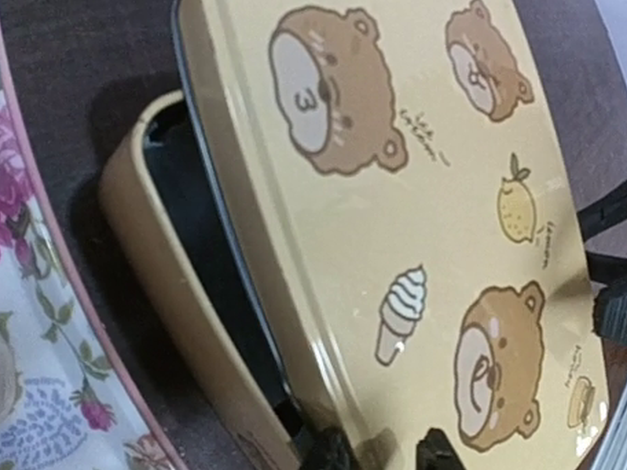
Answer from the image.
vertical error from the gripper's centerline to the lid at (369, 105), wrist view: up by 66 mm
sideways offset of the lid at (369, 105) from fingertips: left by 3 mm
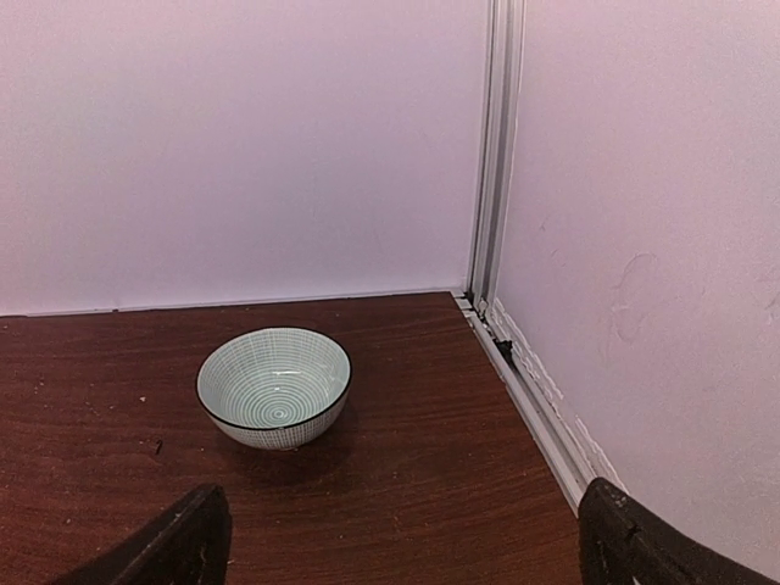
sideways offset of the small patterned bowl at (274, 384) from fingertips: left by 99 mm
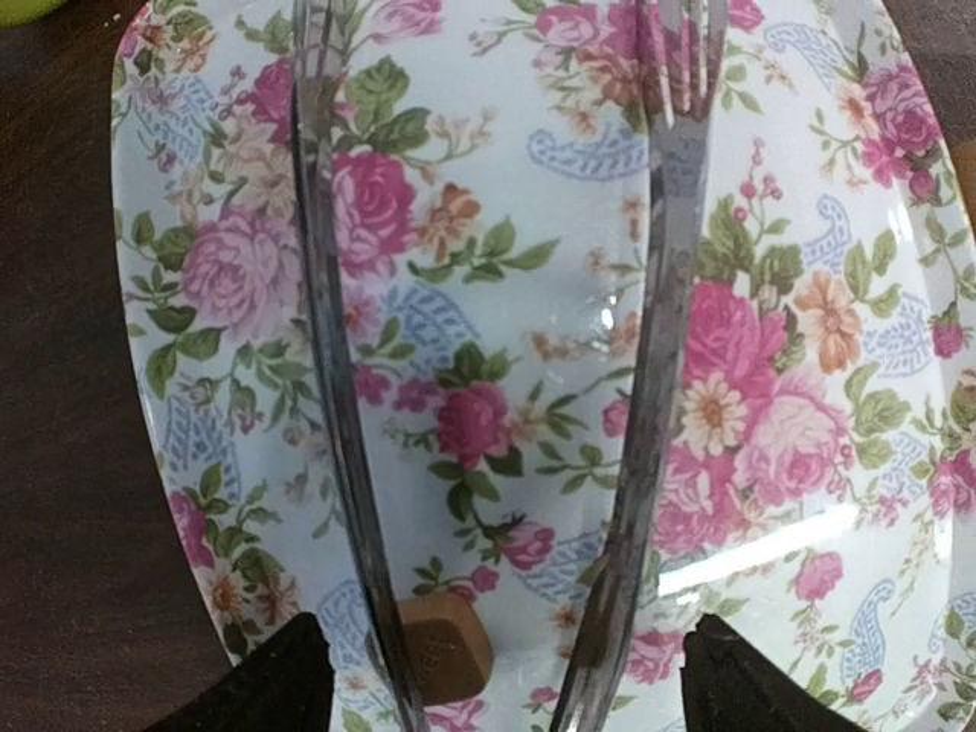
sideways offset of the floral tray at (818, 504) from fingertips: right by 79 mm
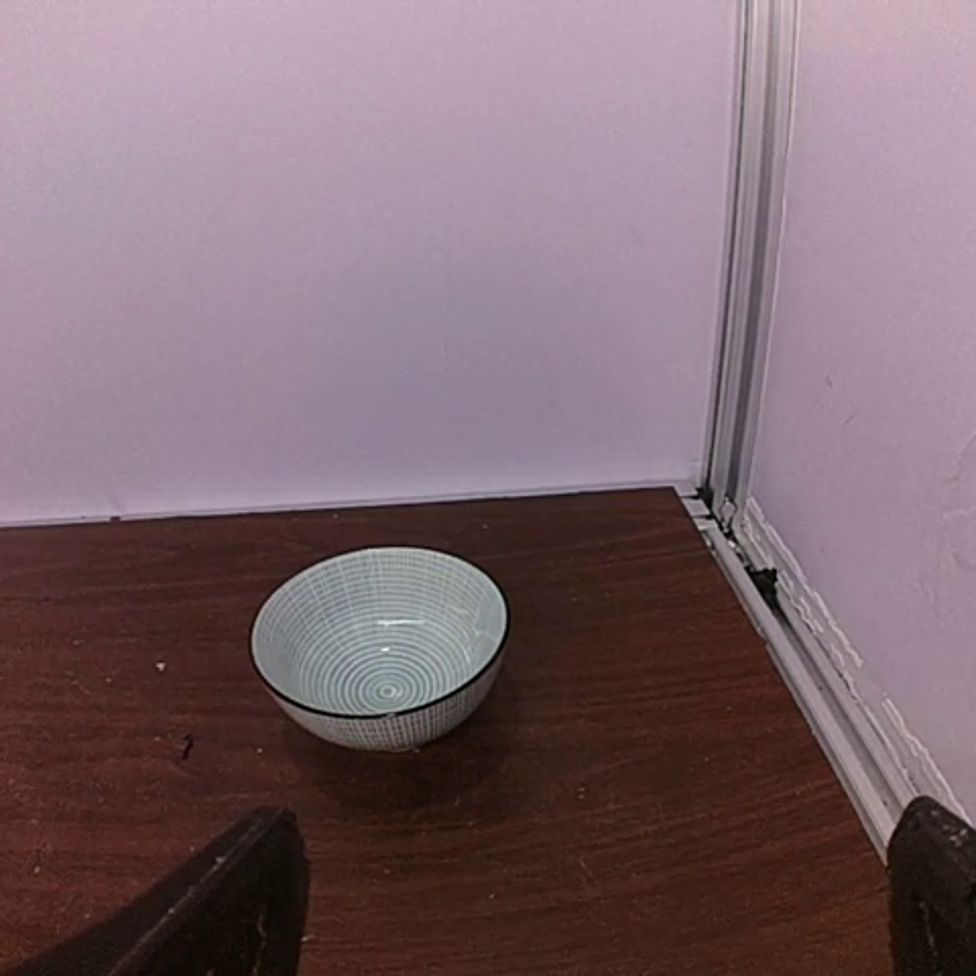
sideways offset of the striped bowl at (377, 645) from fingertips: left by 100 mm
